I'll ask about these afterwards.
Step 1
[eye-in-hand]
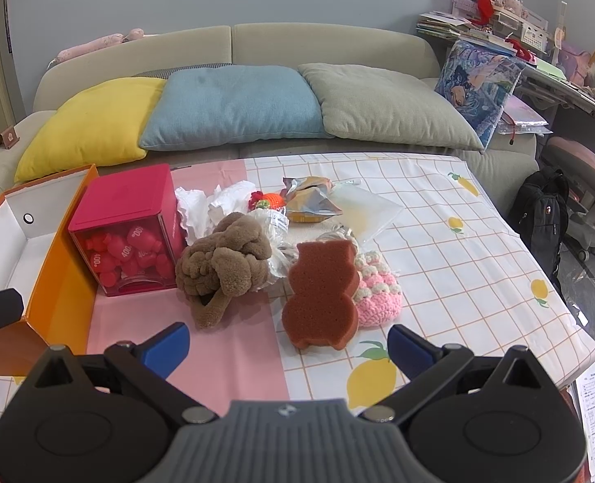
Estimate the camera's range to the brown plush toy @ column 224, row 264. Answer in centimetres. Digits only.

28.7

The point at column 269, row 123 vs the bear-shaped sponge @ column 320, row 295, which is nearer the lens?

bear-shaped sponge @ column 320, row 295

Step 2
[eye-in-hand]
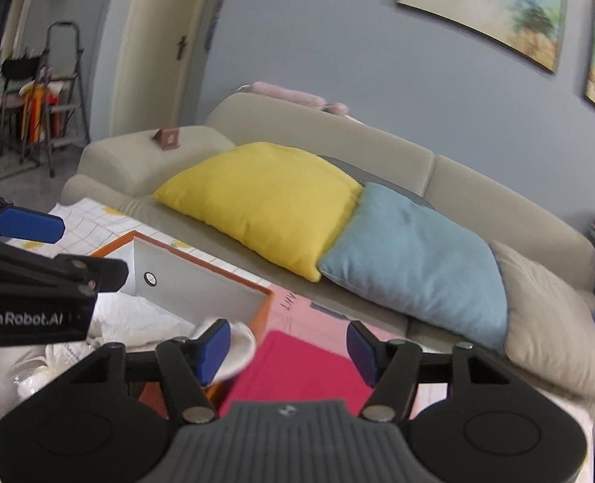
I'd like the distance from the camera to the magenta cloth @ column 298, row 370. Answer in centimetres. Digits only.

25.1

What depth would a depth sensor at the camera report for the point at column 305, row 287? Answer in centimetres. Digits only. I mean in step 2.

57.0

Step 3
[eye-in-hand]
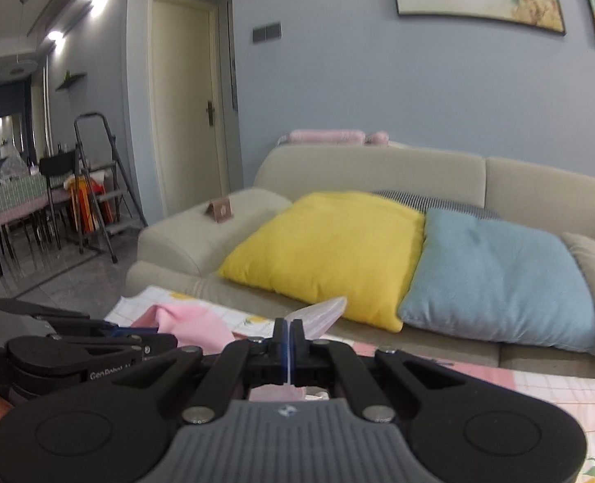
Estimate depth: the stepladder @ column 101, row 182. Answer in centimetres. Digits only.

208.4

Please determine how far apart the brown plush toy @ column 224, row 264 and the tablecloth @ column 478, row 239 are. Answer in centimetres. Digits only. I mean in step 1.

41.2

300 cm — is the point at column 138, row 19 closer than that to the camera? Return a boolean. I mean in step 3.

True

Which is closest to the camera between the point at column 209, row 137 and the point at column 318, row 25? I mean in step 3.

point at column 318, row 25

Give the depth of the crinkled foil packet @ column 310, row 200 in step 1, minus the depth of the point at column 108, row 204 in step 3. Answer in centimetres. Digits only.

-169.7

